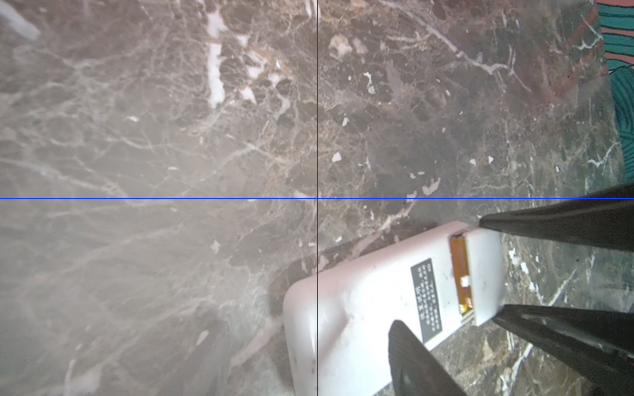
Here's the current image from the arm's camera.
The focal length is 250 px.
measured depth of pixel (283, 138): 0.117 m
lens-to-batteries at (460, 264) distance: 0.147 m
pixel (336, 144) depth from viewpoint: 0.133 m
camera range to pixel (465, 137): 0.201 m
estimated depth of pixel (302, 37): 0.126 m
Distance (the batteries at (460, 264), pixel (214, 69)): 0.156 m
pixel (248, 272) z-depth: 0.105 m
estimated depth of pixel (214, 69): 0.102 m
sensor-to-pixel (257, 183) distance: 0.109 m
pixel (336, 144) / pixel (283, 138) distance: 0.031 m
